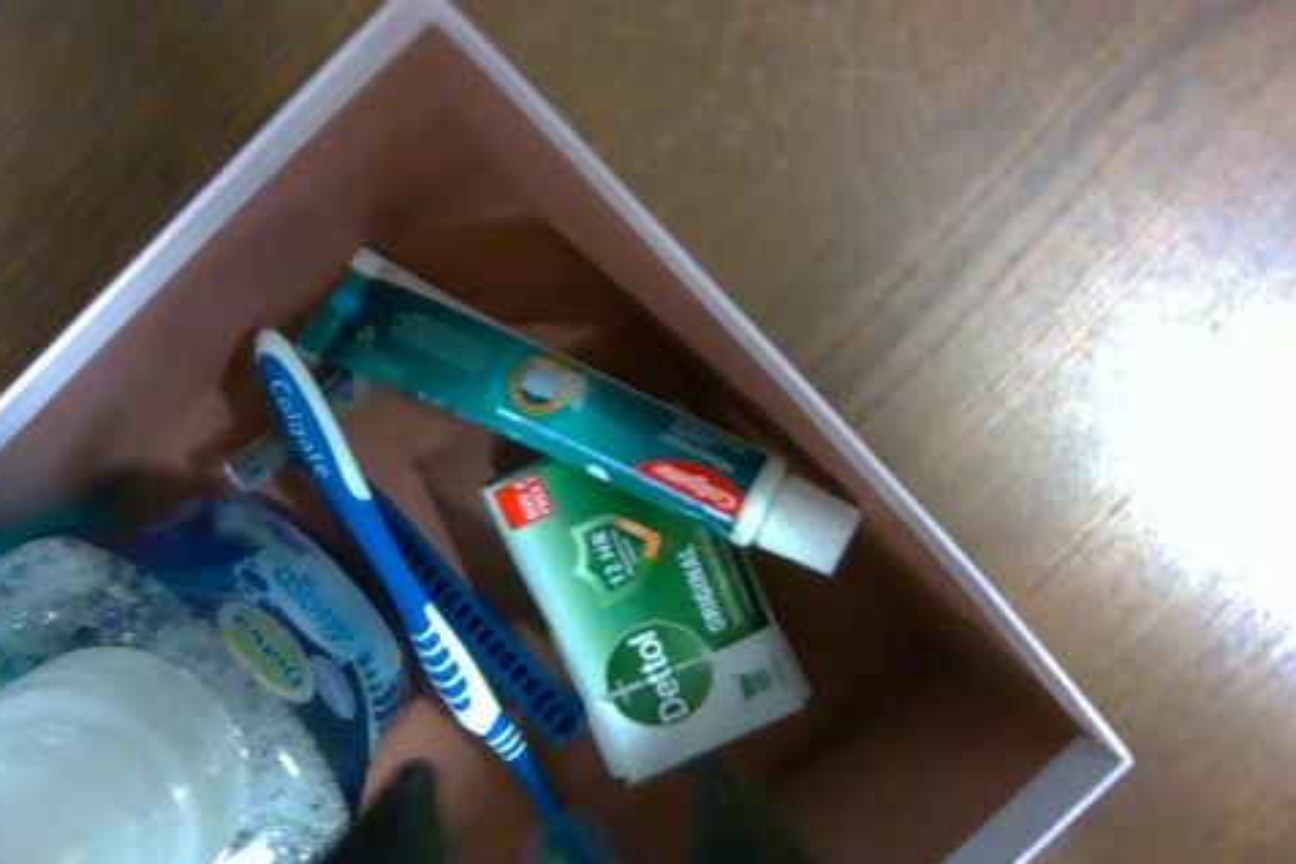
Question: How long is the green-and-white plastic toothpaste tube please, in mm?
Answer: 143 mm.

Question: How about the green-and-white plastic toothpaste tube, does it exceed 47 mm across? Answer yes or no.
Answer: No.

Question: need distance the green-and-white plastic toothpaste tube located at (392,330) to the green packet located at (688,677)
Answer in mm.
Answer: 116 mm.

